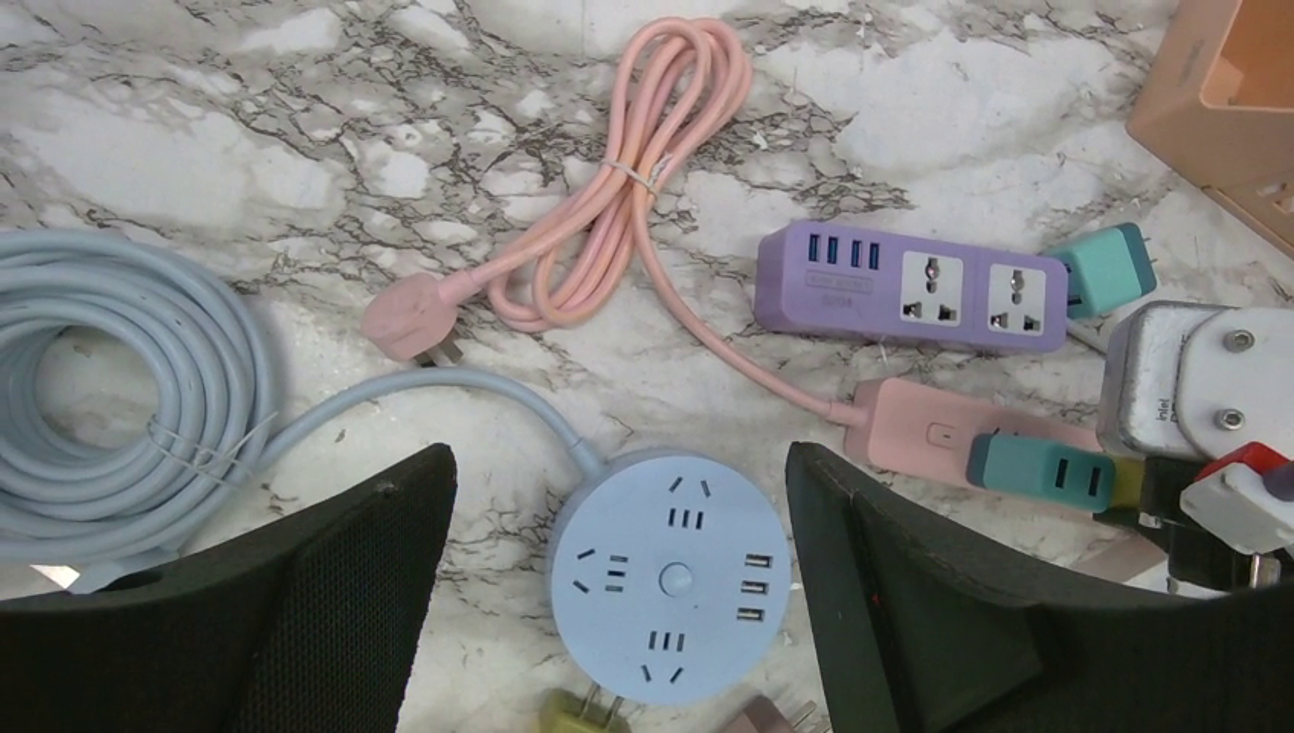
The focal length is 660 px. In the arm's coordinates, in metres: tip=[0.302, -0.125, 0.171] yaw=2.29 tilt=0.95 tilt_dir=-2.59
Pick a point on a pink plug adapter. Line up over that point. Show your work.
Pink plug adapter: pixel (914, 439)
Going straight down, the gripper lands at: (554, 434)
Gap right in the image: about 0.170 m
Gap up in the image: about -0.003 m
Image right, in the arm's axes = (cos(yaw), sin(yaw)) = (cos(2.29), sin(2.29)) = (-0.659, 0.752)
Image up, in the arm's axes = (-sin(yaw), cos(yaw)) = (-0.752, -0.659)
Move = gap right * image right + gap up * image up = 0.170 * (-0.659, 0.752) + (-0.003) * (-0.752, -0.659) = (-0.110, 0.130) m
Target = tip + move = (0.302, -0.125) + (-0.110, 0.130) = (0.192, 0.005) m
Distance to move = sqrt((-0.110)^2 + 0.130^2) = 0.170 m
Lined up before moving (within 0.02 m)? 0.170 >= 0.02, so no
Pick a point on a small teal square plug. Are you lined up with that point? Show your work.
Small teal square plug: pixel (1107, 258)
Going straight down, the gripper lands at: (554, 434)
Gap right in the image: about 0.288 m
Gap up in the image: about 0.092 m
Image right, in the arm's axes = (cos(yaw), sin(yaw)) = (cos(2.29), sin(2.29)) = (-0.659, 0.752)
Image up, in the arm's axes = (-sin(yaw), cos(yaw)) = (-0.752, -0.659)
Move = gap right * image right + gap up * image up = 0.288 * (-0.659, 0.752) + 0.092 * (-0.752, -0.659) = (-0.259, 0.156) m
Target = tip + move = (0.302, -0.125) + (-0.259, 0.156) = (0.043, 0.031) m
Distance to move = sqrt((-0.259)^2 + 0.156^2) = 0.302 m
Lined up (within 0.02 m)? 0.302 >= 0.02, so no
